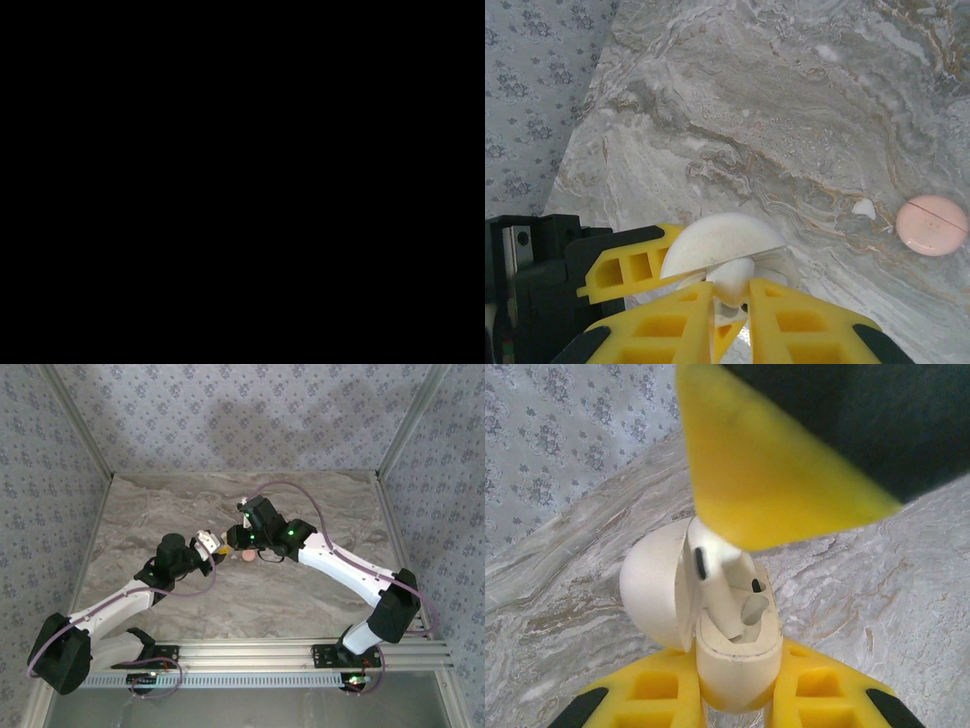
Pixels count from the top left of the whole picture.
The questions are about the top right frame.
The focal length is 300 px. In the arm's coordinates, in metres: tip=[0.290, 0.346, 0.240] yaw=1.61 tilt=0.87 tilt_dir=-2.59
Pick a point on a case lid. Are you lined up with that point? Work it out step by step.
Case lid: at (720, 236)
Going straight down, the gripper lands at: (733, 294)
Error right in the image: about -0.004 m
Error up in the image: about 0.018 m
Image right, in the arm's axes = (cos(yaw), sin(yaw)) = (cos(1.61), sin(1.61)) = (-0.039, 0.999)
Image up, in the arm's axes = (-sin(yaw), cos(yaw)) = (-0.999, -0.039)
Move = error right * image right + error up * image up = -0.004 * (-0.039, 0.999) + 0.018 * (-0.999, -0.039) = (-0.018, -0.005) m
Target = tip + move = (0.290, 0.346) + (-0.018, -0.005) = (0.272, 0.341) m
Length of the move = sqrt((-0.018)^2 + (-0.005)^2) = 0.019 m
Lined up (within 0.02 m)? 0.019 < 0.02, so yes
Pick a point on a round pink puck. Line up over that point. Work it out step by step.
Round pink puck: at (932, 225)
Going straight down, the gripper lands at: (733, 294)
Error right in the image: about 0.070 m
Error up in the image: about 0.038 m
Image right, in the arm's axes = (cos(yaw), sin(yaw)) = (cos(1.61), sin(1.61)) = (-0.039, 0.999)
Image up, in the arm's axes = (-sin(yaw), cos(yaw)) = (-0.999, -0.039)
Move = error right * image right + error up * image up = 0.070 * (-0.039, 0.999) + 0.038 * (-0.999, -0.039) = (-0.041, 0.068) m
Target = tip + move = (0.290, 0.346) + (-0.041, 0.068) = (0.249, 0.414) m
Length of the move = sqrt((-0.041)^2 + 0.068^2) = 0.079 m
Lined up before moving (within 0.02 m)? 0.079 >= 0.02, so no
